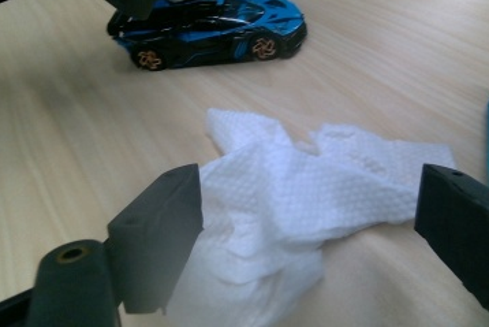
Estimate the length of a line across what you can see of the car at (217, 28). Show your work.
True span ≈ 14.3 cm
Endpoints: (113, 39), (304, 20)
Span in the image = √((304 − 113)² + (39 − 20)²) = 192 px
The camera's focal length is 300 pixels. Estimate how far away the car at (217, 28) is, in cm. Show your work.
Distance = focal length × true span / span in the image = 300 × 14.3 / 192 = 22.3 cm
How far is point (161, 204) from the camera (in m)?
0.071
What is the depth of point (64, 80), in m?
0.247
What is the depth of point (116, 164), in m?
0.183
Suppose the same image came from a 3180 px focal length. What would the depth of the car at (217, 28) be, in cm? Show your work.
Distance = focal length × true span / span in the image = 3180 × 14.3 / 192 = 236.8 cm
